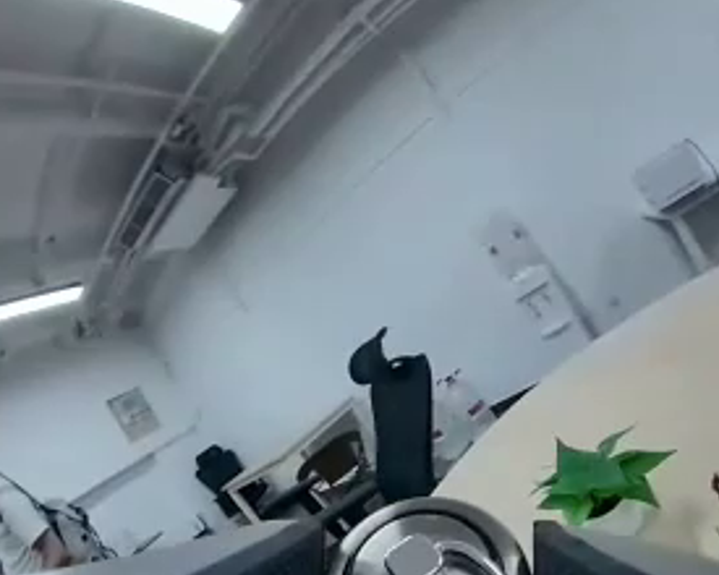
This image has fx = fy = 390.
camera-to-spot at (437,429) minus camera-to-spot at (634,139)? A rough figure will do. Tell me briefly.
The gap is 59 centimeters.
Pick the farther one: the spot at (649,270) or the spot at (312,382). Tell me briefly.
The spot at (312,382) is deeper.
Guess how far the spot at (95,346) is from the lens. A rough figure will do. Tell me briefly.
I'd say 415 centimeters.
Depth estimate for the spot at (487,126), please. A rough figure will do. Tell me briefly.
About 245 centimeters.
